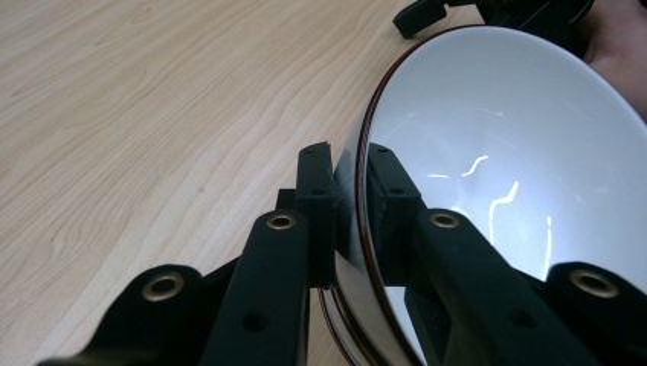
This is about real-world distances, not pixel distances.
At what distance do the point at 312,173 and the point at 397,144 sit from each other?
7.9 cm

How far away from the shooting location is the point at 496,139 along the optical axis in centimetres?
17.0

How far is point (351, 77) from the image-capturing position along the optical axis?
28.1cm

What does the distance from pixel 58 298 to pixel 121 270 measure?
35 millimetres

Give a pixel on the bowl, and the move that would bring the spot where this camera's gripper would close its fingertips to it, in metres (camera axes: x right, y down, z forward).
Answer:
[496,153], offset (0.086, -0.011, 0.065)

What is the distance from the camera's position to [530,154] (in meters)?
0.17

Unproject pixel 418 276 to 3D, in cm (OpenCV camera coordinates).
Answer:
(2.3, 2.3, 8.0)

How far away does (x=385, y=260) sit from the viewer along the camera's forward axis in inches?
3.46

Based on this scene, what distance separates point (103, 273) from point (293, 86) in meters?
0.19

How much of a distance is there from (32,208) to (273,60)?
206 millimetres

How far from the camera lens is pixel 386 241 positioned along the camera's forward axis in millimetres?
86

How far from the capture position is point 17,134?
245mm

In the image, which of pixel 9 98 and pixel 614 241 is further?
pixel 9 98

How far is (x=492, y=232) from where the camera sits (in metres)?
0.17

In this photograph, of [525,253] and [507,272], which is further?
[525,253]

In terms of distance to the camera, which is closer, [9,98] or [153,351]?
[153,351]

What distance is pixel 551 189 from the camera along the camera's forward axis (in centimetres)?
16.8

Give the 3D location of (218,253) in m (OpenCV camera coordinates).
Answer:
(-0.065, 0.044, 0.205)
